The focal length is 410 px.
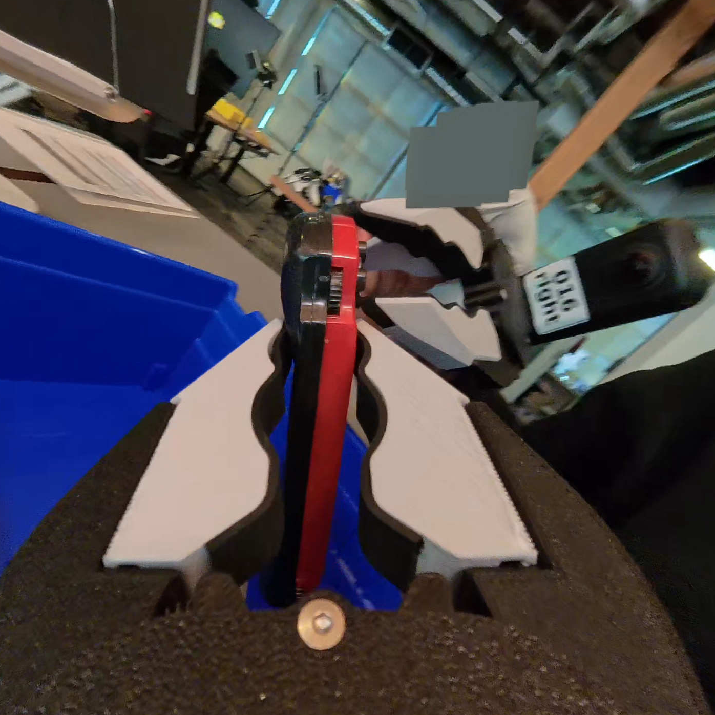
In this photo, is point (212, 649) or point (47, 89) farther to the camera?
point (47, 89)

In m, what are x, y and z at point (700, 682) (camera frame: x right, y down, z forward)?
(0.169, 0.162, 0.219)

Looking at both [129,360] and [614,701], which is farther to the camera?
[129,360]

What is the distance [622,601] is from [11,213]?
0.835 feet

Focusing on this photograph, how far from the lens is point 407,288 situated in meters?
0.246

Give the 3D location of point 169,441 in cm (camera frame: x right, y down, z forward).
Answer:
(-3.9, 1.7, 8.1)

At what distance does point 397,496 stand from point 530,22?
16.895 feet

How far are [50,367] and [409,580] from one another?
26.2cm

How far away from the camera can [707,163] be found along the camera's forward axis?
3.599 meters

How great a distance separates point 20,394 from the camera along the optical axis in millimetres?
223

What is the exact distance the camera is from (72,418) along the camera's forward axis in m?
0.234

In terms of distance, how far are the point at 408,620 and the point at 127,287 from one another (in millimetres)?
257

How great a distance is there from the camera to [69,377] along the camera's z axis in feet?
0.824

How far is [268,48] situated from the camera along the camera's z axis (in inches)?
184.41

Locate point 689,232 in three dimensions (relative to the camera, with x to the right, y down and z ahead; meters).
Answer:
(0.154, -0.058, 0.207)

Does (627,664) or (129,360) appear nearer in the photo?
(627,664)

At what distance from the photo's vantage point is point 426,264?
0.215 metres

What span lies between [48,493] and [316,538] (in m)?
0.152

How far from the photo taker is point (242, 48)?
457.1 centimetres

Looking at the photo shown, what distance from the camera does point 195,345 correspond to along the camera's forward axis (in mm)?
307

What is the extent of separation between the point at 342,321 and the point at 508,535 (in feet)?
0.216
